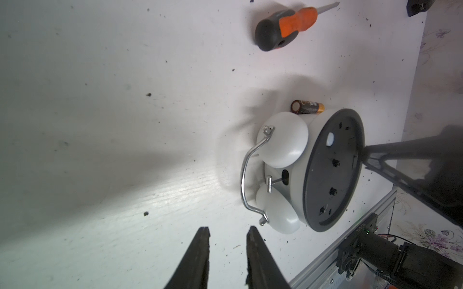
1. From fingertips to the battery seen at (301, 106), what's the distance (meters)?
About 0.147 meters
